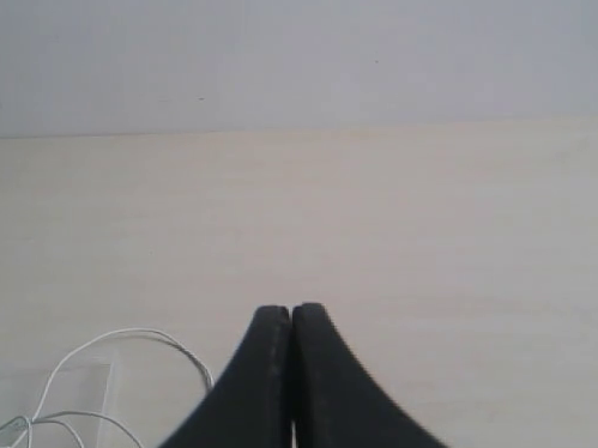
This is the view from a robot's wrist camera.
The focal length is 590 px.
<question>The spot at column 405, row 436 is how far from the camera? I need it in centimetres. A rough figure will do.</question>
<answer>7 centimetres.</answer>
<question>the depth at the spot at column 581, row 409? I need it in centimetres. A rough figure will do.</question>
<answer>36 centimetres.</answer>
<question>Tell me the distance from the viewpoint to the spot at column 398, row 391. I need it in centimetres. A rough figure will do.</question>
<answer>38 centimetres.</answer>
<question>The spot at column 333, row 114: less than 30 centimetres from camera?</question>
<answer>No.</answer>
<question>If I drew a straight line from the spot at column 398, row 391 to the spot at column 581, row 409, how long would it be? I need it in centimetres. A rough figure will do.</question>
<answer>11 centimetres.</answer>
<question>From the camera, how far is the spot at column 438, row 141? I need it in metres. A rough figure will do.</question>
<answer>0.68 metres.</answer>
